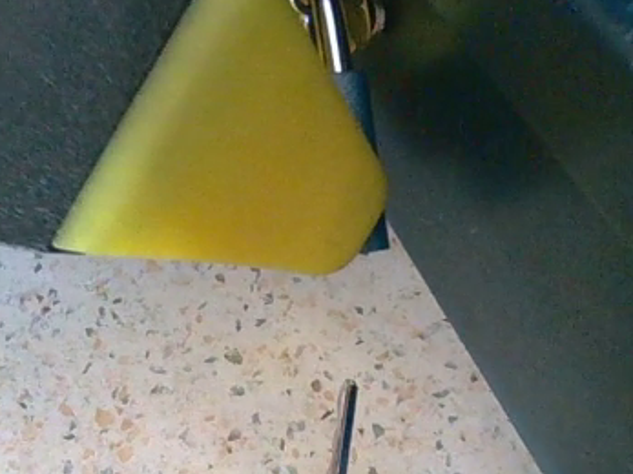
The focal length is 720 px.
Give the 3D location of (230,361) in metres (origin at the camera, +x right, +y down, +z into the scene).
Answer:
(-0.019, 0.028, 0.158)

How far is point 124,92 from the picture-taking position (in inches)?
2.73

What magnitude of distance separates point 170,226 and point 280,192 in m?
0.014

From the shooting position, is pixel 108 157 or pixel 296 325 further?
pixel 296 325

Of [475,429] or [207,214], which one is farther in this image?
[475,429]

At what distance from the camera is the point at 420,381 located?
0.476ft

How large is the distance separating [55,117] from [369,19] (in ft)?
0.168

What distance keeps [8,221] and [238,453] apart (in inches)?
3.60

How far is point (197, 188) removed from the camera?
7.5cm

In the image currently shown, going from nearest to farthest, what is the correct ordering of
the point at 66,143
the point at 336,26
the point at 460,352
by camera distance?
1. the point at 66,143
2. the point at 336,26
3. the point at 460,352

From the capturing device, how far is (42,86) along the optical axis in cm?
6.8

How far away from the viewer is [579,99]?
6.2 centimetres

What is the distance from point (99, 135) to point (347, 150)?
29 millimetres

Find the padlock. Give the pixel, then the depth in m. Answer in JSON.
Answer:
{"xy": [338, 8], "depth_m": 0.099}

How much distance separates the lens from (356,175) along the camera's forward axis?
3.48 inches

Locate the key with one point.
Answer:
(336,465)

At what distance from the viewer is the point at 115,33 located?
68 mm

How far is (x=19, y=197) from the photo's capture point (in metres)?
0.070

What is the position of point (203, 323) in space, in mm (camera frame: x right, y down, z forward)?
(-26, 20, 165)
